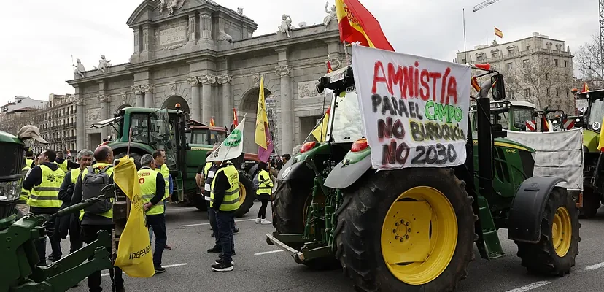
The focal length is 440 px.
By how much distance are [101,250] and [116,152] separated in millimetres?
7674

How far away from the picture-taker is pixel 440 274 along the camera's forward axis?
174 inches

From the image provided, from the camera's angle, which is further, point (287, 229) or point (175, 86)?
point (175, 86)

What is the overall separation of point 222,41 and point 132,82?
30.3 feet

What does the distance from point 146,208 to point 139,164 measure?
158 inches

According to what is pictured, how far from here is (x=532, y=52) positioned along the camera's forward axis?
7306 cm

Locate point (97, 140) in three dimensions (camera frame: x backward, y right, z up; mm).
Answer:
(-37625, -17568, 470)

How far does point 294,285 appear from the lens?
5387mm

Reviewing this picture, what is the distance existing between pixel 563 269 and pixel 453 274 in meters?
1.95

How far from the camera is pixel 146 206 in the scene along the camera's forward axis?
20.8ft

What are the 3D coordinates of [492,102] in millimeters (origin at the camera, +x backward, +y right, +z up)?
(-5926, 2570, 587)

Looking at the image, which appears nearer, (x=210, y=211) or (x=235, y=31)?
(x=210, y=211)

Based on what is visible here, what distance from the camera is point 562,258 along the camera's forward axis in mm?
5441

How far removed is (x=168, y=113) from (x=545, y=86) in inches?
1446

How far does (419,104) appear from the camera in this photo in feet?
14.3

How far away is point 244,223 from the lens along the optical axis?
1115cm

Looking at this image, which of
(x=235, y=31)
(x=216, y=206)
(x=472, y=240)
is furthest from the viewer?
(x=235, y=31)

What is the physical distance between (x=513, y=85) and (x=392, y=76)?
4144 cm

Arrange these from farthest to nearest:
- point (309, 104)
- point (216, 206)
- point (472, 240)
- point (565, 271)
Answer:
point (309, 104)
point (216, 206)
point (565, 271)
point (472, 240)

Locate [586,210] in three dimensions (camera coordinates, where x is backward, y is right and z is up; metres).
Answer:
(-10.36, 6.72, -1.53)

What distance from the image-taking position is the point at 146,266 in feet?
13.1

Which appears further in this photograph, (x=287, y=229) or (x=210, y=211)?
(x=210, y=211)

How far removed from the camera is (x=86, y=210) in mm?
4953
